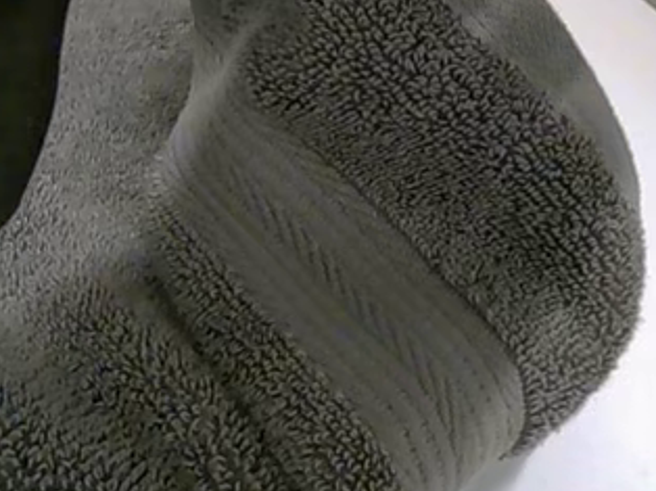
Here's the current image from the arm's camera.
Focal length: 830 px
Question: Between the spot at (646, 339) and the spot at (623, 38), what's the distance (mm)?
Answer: About 310 millimetres.

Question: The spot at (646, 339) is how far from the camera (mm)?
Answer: About 312 millimetres.

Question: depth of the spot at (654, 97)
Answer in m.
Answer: The depth is 0.497 metres.

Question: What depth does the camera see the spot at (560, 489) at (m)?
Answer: The camera is 0.245 metres from the spot at (560, 489).

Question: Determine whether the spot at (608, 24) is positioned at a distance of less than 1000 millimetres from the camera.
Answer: Yes

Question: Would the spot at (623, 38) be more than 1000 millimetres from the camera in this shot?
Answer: No

